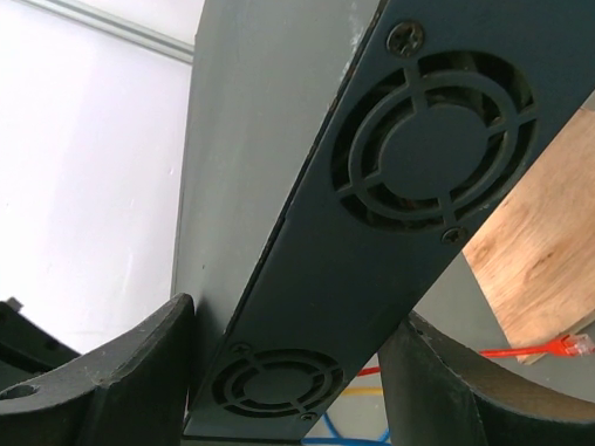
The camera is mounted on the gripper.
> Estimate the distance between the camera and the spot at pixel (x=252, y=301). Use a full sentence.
The spot at pixel (x=252, y=301) has a depth from the camera of 10.2 cm.
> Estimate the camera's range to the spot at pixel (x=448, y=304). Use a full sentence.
The spot at pixel (x=448, y=304) lies at roughly 47.8 cm from the camera.
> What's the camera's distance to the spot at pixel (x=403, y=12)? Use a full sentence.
The distance between the camera and the spot at pixel (x=403, y=12) comes out to 6.4 cm.
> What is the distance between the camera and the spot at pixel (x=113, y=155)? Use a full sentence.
Relative to the camera, the spot at pixel (x=113, y=155) sits at a depth of 89.1 cm.
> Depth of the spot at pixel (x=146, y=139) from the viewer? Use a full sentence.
The estimated depth of the spot at pixel (x=146, y=139) from the camera is 91.7 cm.
